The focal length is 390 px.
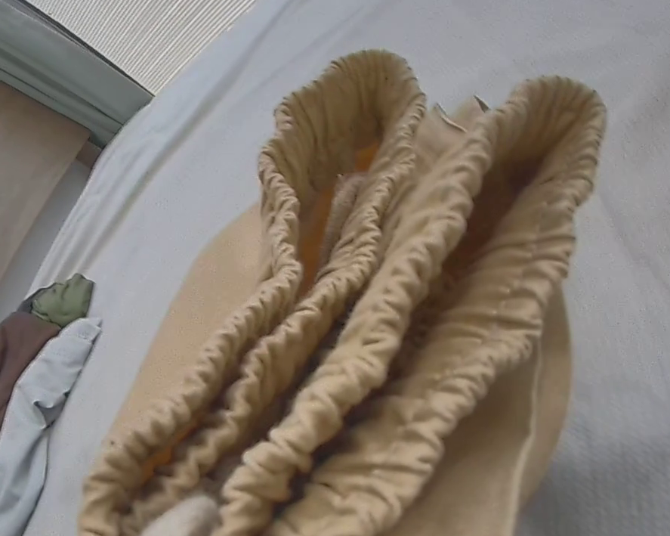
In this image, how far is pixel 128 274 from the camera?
1.349ft

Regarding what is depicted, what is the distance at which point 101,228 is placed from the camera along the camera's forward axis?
59.3 centimetres

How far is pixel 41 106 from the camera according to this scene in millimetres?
1056

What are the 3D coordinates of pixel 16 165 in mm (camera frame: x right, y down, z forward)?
(-920, -359, 917)

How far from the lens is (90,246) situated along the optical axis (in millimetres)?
572

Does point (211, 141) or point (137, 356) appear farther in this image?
point (211, 141)

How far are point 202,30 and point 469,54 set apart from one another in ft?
3.637

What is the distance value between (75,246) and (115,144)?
556mm

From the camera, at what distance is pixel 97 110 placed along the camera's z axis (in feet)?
3.656

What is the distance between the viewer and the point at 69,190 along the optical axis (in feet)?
3.550

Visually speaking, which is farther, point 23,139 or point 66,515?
point 23,139

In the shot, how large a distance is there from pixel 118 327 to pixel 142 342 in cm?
7.1

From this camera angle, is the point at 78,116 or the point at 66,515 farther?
the point at 78,116

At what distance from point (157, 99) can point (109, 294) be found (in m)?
0.863

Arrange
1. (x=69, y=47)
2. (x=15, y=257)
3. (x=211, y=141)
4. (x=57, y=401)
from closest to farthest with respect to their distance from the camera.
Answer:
(x=57, y=401) → (x=211, y=141) → (x=15, y=257) → (x=69, y=47)

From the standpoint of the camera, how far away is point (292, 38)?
48.7 centimetres

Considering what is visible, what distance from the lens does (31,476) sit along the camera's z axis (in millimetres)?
269

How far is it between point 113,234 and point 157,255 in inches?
9.06

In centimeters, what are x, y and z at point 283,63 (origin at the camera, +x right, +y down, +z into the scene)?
(-4.6, -24.0, 44.7)

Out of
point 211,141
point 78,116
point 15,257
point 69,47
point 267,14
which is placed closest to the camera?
point 211,141

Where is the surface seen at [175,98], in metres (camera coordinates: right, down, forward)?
(-0.339, -0.404, 0.834)

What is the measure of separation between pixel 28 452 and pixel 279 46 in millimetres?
584

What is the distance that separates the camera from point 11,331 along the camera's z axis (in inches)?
16.33
